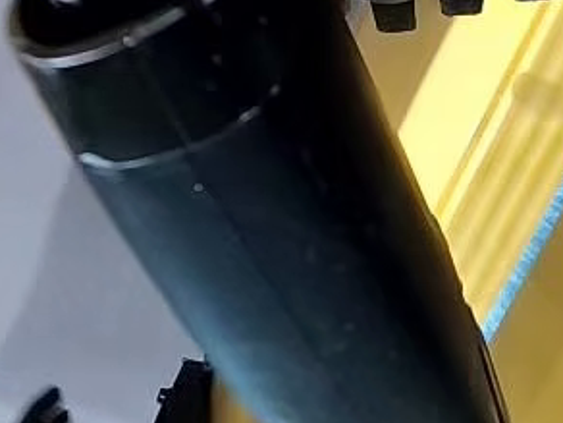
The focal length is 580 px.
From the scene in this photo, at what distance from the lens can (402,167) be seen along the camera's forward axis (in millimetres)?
67

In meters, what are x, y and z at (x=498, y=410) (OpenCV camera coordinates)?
(0.033, 0.031, 0.087)

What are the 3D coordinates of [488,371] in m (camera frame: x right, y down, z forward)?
(0.031, 0.024, 0.084)

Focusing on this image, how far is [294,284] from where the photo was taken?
0.210 feet

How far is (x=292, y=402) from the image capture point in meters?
0.07

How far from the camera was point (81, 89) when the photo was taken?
55 mm

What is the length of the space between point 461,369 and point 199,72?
0.05m

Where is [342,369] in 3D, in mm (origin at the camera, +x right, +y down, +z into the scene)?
(8, 19, 70)

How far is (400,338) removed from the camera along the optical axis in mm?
69

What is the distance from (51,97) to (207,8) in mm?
17

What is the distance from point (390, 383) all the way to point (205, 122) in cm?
4.0

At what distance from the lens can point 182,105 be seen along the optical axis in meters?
0.05

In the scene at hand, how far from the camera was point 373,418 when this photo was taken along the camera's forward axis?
0.07 meters

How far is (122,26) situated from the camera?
0.05 m

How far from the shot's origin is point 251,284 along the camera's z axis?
6.4 cm
